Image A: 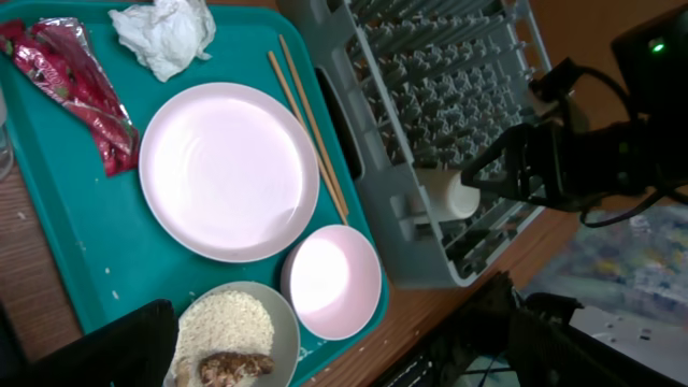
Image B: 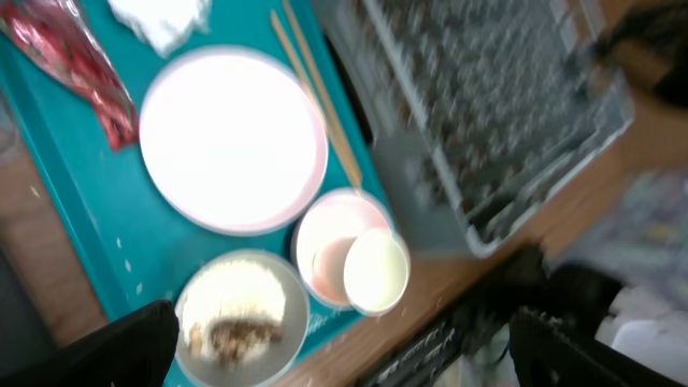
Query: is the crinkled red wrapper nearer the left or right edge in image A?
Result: Left.
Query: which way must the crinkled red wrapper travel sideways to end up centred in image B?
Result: Right.
